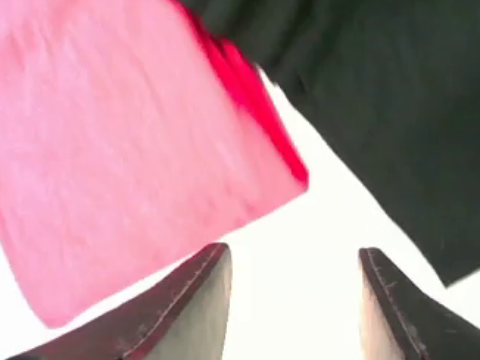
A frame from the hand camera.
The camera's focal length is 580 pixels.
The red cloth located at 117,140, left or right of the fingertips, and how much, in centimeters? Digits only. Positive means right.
-10.7
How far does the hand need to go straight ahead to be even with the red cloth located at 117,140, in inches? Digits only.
5.7
